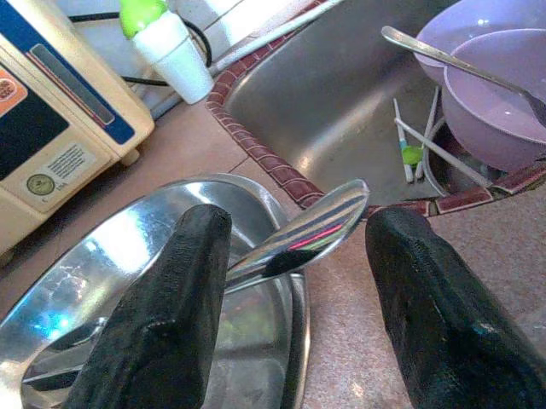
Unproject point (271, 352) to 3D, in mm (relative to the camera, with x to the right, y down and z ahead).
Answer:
(-1, 55, 126)

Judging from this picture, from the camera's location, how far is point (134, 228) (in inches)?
7.63

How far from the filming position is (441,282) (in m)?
0.065

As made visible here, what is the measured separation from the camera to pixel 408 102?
16.05 inches

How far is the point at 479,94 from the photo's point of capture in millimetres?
289

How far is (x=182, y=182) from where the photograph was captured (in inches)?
6.95

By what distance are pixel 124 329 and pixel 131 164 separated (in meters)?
0.301

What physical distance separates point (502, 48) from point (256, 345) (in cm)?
32.2

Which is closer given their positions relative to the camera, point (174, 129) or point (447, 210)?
point (447, 210)

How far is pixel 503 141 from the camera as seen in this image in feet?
0.726

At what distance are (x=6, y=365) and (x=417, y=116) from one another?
0.410m

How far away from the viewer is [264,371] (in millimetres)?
124

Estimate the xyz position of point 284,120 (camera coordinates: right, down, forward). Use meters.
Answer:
(0.011, -0.096, 0.391)

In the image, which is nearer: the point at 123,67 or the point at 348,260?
the point at 348,260

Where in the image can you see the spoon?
[293, 239]

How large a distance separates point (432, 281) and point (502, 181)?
0.271ft

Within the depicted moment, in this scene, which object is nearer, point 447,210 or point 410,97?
point 447,210

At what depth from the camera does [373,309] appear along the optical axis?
0.118 m
